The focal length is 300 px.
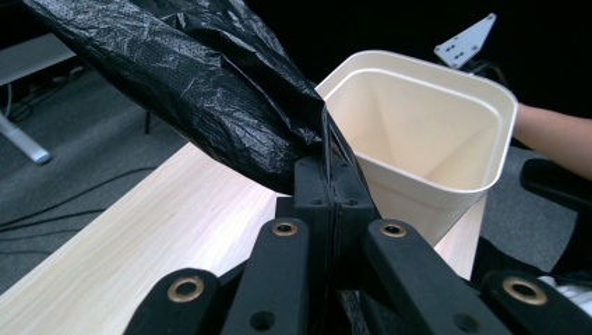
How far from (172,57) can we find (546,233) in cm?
152.1

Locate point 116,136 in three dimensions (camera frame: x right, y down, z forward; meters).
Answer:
(-0.985, -0.174, 1.658)

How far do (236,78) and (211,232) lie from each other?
1.451 ft

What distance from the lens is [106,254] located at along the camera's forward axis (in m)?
0.500

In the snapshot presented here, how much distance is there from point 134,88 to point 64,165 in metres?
1.778

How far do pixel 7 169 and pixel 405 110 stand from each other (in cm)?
193.1

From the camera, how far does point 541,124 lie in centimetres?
46.3

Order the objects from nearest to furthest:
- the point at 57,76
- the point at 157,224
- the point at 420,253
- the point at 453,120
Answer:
the point at 420,253 < the point at 453,120 < the point at 157,224 < the point at 57,76

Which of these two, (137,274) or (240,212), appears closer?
(137,274)

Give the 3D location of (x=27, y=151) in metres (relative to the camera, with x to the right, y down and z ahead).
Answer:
(-1.366, -0.083, 1.529)

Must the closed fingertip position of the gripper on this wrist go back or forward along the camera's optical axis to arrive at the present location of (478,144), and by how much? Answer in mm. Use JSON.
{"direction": "forward", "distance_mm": 210}

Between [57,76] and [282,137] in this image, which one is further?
[57,76]

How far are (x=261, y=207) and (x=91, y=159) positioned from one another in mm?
1389

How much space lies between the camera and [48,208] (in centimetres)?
133.6

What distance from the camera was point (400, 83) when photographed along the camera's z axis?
349mm

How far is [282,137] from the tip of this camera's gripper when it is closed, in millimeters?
29

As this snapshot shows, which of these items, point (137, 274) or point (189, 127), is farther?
point (137, 274)

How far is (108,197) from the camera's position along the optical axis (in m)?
1.376

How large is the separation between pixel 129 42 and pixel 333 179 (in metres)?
0.093

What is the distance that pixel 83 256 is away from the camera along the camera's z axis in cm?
49.7

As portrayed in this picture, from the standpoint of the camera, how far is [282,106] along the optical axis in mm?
130

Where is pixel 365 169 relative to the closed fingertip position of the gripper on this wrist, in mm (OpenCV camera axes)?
(44, -6, 121)

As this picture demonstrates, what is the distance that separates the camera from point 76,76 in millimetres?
2076

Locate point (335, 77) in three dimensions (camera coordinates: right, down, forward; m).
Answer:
(0.042, -0.095, 0.320)

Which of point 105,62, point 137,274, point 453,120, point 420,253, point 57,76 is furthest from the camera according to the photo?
point 57,76

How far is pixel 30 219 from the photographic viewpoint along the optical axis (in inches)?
50.99

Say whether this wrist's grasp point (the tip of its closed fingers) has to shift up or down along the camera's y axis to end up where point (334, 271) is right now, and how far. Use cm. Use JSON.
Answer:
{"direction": "down", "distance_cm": 2.2}
